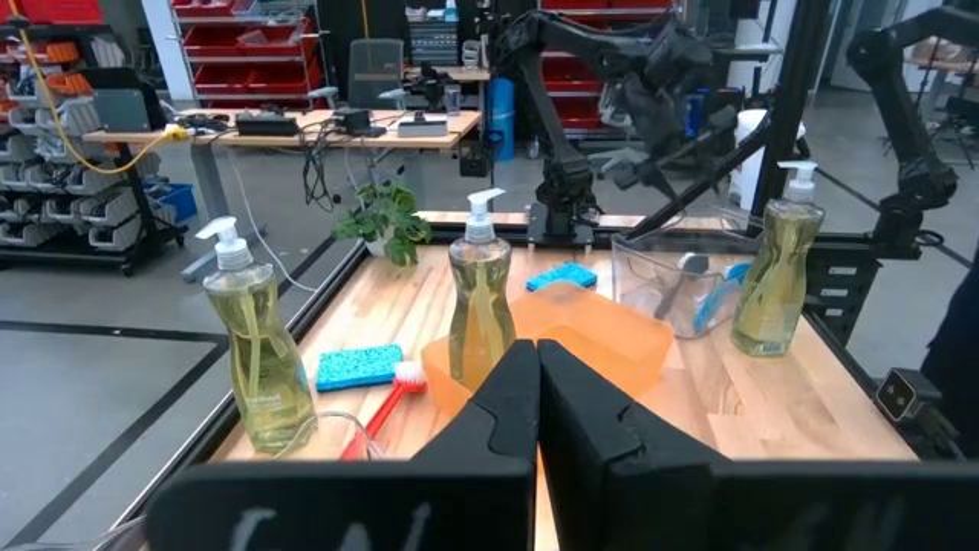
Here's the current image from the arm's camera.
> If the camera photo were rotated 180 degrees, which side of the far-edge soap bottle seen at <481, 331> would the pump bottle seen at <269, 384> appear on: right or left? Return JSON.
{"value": "right"}
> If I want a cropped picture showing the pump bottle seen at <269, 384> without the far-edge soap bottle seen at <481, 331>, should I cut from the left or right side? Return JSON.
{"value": "right"}
